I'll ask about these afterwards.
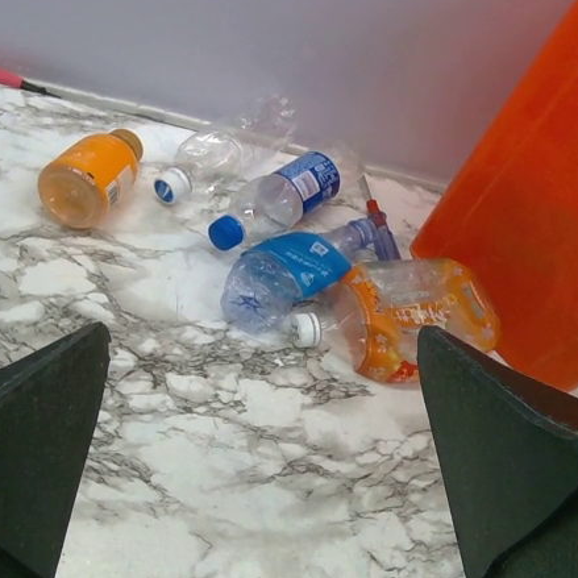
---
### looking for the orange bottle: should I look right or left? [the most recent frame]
Left

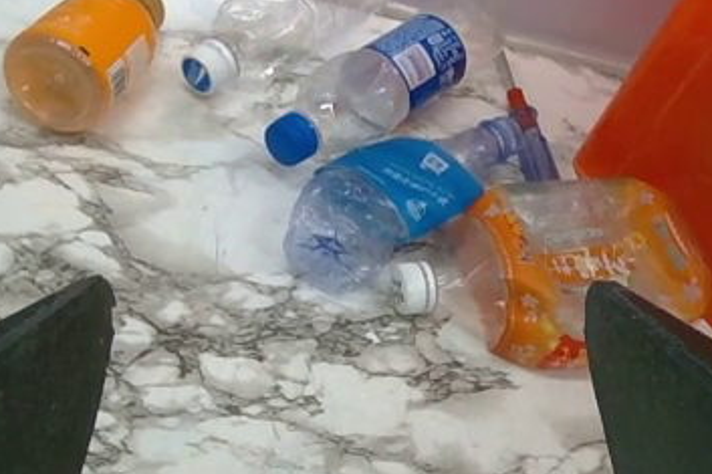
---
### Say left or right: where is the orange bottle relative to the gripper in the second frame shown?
Left

